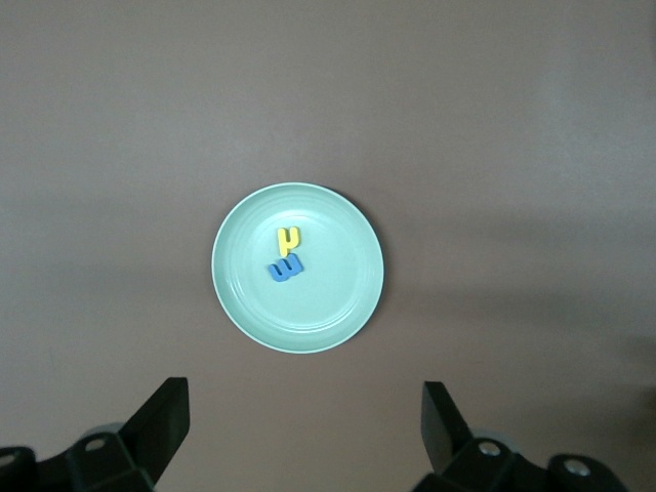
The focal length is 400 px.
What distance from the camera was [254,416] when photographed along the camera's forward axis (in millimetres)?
519

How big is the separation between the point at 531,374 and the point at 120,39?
2.045 feet

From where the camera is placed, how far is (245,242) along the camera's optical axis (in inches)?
18.68

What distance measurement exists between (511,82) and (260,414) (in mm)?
495

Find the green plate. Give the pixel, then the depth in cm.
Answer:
(338, 306), 47.4 cm

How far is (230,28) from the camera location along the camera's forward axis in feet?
1.46

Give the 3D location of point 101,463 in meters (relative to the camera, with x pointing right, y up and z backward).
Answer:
(-0.056, -0.052, -0.096)

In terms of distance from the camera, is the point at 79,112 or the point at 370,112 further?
the point at 79,112

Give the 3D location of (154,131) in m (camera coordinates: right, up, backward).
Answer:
(-0.212, 0.142, -0.472)

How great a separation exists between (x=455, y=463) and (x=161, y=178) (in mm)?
471

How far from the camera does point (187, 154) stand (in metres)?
0.47

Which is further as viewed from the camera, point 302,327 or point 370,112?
point 302,327

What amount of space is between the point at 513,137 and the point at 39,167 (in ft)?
1.87

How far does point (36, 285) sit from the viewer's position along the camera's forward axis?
0.52 metres

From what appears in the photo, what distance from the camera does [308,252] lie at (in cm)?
47.0

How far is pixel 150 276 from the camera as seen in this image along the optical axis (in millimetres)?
503

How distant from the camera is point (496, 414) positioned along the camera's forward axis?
480 millimetres
